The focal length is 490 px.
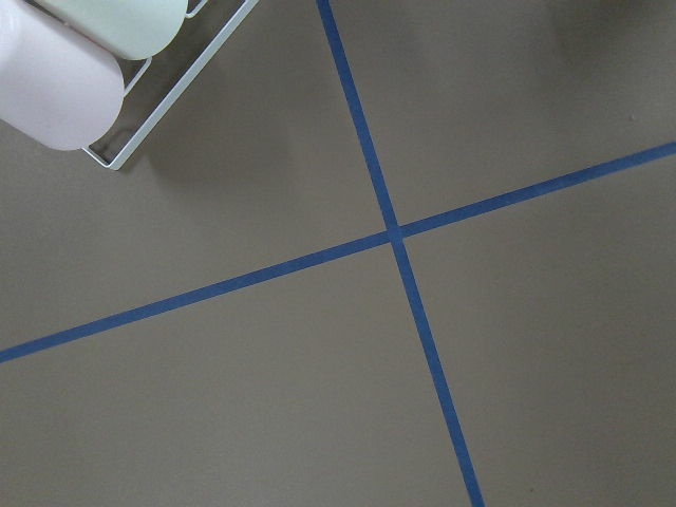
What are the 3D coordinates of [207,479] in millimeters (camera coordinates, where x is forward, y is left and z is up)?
(406, 108, -184)

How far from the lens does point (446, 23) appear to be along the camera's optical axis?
1.291 ft

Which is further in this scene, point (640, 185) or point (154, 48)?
point (640, 185)

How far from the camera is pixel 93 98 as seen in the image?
309 millimetres

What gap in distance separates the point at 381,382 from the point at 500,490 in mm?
128

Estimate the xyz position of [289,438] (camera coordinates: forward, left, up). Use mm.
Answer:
(403, 40, -150)

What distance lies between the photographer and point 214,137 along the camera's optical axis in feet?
1.325

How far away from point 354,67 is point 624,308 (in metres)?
0.289

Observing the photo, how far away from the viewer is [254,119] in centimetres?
40.2

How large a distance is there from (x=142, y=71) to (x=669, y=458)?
1.722ft

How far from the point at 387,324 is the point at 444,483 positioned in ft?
0.445

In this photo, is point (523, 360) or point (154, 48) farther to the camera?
point (523, 360)

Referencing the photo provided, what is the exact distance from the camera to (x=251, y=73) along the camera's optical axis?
15.81 inches

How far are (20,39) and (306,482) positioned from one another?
0.365 metres

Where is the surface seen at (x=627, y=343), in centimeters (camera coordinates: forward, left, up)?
(38.8, -22.9, -6.9)

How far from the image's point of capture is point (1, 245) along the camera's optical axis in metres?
0.413

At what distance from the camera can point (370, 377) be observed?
1.309ft

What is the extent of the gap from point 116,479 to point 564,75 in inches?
19.39

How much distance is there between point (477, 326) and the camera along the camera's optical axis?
39.4cm

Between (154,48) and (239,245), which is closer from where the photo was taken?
(154,48)

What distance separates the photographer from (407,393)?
397 millimetres
